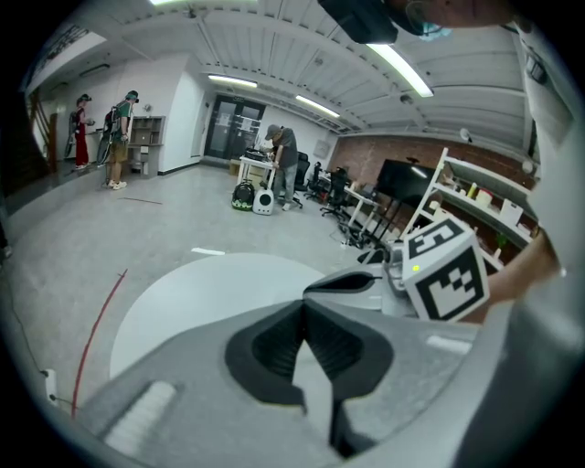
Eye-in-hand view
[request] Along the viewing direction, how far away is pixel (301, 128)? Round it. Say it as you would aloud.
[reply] Fourteen feet.
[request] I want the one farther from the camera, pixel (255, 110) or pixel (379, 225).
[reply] Pixel (255, 110).
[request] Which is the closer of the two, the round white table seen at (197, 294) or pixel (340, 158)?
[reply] The round white table seen at (197, 294).
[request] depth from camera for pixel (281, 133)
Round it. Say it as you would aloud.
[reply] Six feet.
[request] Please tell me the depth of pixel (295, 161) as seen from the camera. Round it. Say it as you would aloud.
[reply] Seven feet.
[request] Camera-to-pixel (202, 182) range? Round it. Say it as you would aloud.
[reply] Eight feet.
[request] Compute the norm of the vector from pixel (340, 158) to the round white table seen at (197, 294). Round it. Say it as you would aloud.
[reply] Eighteen feet.
